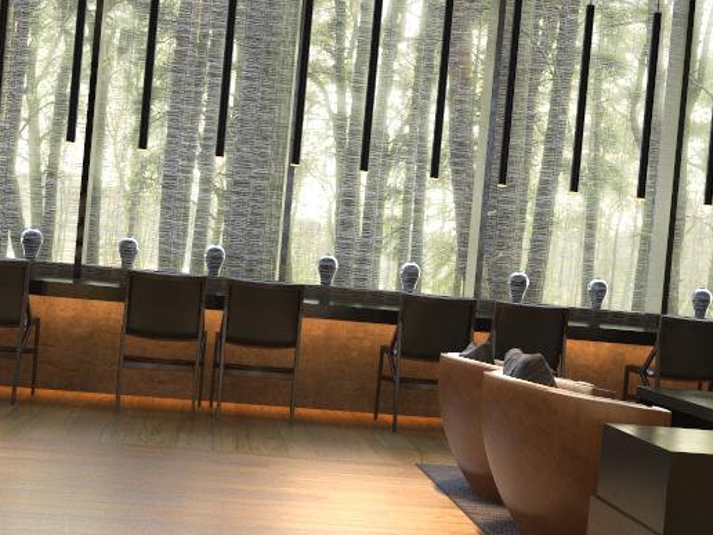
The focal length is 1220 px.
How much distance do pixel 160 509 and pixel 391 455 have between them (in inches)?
79.3

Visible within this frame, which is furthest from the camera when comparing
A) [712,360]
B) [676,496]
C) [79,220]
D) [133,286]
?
[79,220]

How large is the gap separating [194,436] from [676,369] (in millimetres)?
3069

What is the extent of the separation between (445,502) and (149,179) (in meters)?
17.4

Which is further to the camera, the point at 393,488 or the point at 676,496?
the point at 393,488

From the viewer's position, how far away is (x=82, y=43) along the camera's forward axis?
7.81 m

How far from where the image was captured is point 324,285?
928 cm

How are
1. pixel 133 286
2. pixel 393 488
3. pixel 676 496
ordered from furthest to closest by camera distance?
pixel 133 286, pixel 393 488, pixel 676 496

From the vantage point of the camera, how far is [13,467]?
16.6ft

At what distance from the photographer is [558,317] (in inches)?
291

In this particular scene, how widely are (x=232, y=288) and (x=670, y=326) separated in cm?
268

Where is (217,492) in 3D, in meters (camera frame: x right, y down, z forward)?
(-0.56, 0.90, 4.89)

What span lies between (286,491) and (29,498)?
1078 millimetres

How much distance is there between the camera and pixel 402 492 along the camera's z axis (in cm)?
526

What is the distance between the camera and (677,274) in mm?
9611

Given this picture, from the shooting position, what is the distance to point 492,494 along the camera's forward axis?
5199 millimetres

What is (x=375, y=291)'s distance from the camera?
9317 mm

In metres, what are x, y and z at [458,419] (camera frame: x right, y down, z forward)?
(0.44, 0.65, 5.23)

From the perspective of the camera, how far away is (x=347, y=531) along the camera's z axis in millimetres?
4390

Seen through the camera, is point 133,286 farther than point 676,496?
Yes

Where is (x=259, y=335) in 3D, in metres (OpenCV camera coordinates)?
(-0.58, 0.40, 7.22)

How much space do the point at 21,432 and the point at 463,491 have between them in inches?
86.9

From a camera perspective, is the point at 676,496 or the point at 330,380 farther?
the point at 330,380
